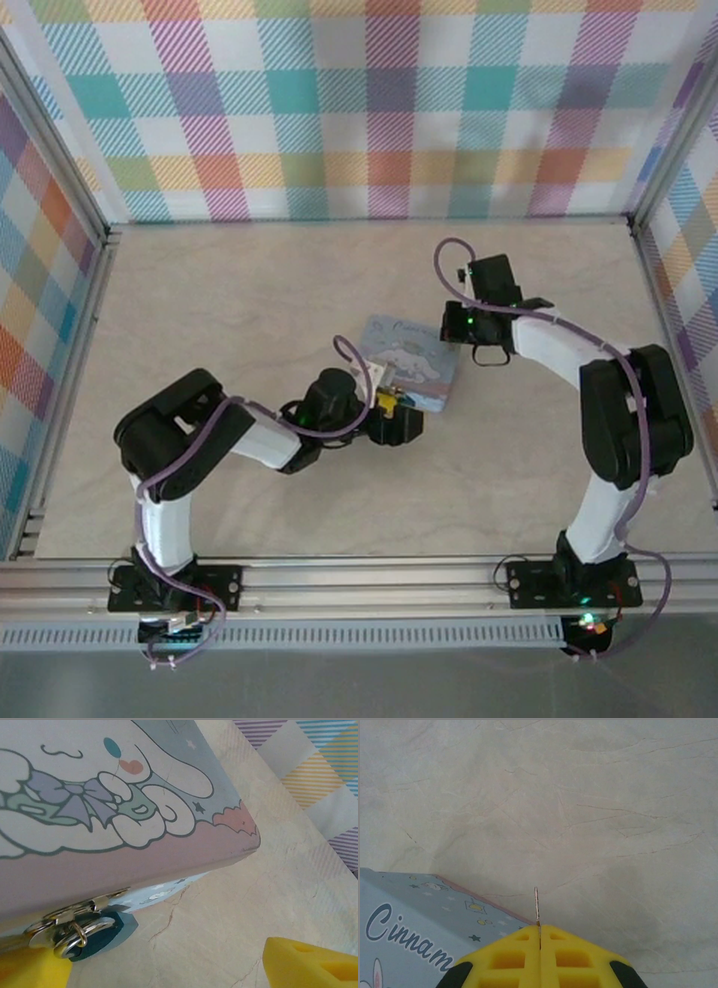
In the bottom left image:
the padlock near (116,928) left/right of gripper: Left.
